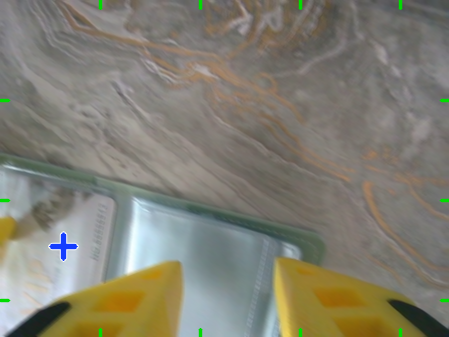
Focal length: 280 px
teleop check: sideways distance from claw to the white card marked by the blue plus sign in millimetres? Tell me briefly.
73 mm to the left, more or less.
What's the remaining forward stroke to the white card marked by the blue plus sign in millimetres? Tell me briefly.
Around 25 mm to go.
